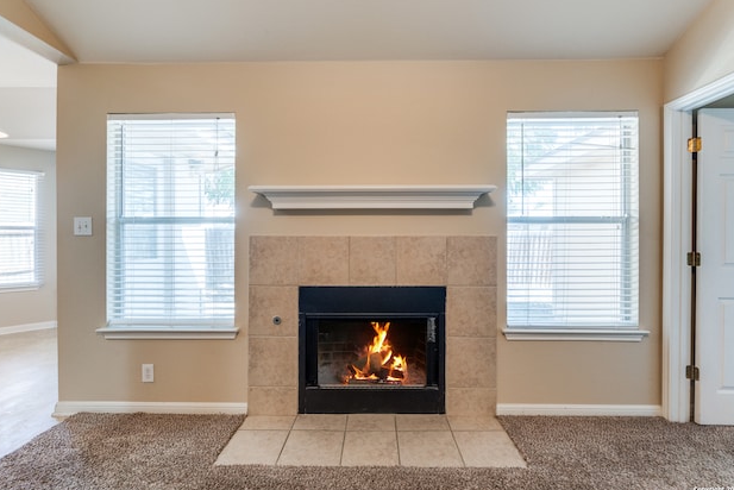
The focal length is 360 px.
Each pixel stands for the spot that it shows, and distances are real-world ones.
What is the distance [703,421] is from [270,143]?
3.10 metres

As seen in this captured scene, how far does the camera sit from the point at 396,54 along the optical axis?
7.16 ft

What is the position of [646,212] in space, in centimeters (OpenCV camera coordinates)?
(172, -20, 222)

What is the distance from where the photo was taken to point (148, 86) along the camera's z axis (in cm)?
224

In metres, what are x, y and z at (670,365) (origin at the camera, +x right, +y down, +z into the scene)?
(1.84, 0.73, 2.18)

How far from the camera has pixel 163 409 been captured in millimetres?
2239

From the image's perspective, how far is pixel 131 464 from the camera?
5.70 ft

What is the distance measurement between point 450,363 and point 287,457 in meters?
1.08

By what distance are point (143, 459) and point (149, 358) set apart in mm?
652

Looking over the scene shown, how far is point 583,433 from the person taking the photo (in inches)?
79.8

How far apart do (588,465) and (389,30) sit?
251cm

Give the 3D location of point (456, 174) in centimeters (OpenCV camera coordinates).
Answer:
(56, -44, 224)

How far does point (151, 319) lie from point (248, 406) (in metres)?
0.83

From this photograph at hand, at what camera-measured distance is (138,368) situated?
2.25 m

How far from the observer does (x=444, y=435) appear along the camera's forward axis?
2.00 m

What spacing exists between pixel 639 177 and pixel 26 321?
6.46 meters

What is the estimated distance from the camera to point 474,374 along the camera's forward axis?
224 cm

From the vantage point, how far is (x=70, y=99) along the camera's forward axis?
222cm
